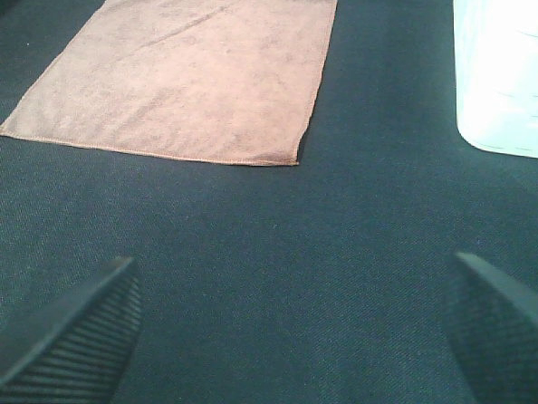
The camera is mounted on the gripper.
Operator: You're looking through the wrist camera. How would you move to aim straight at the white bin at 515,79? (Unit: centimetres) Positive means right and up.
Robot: (19.7, 0.7)
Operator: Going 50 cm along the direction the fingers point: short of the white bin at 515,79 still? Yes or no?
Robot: no
